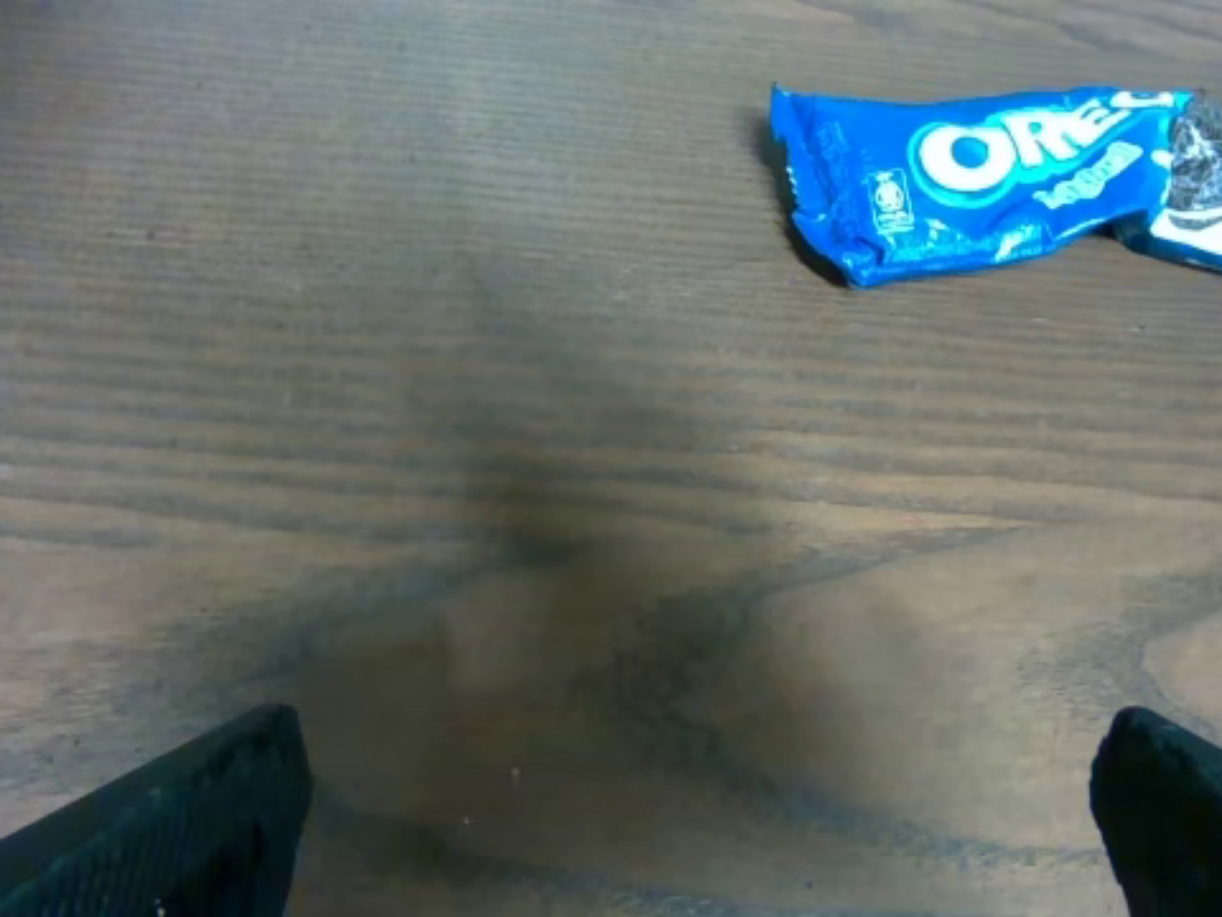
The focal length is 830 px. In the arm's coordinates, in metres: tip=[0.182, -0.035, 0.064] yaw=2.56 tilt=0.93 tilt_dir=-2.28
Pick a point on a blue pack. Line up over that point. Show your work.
Blue pack: pixel (940, 187)
Spot straight below the gripper: (622, 803)
Offset right in the picture: about 0.073 m
Offset up in the picture: about 0.149 m
Picture right, in the arm's axes = (cos(yaw), sin(yaw)) = (cos(2.56), sin(2.56)) = (-0.836, 0.549)
Picture up, in the arm's axes = (-sin(yaw), cos(yaw)) = (-0.549, -0.836)
Move = offset right * picture right + offset up * picture up = 0.073 * (-0.836, 0.549) + 0.149 * (-0.549, -0.836) = (-0.143, -0.084) m
Goal = tip + move = (0.182, -0.035) + (-0.143, -0.084) = (0.039, -0.119) m
Distance to move = sqrt((-0.143)^2 + (-0.084)^2) = 0.166 m
Lined up already (within 0.02 m)? 0.166 >= 0.02, so no
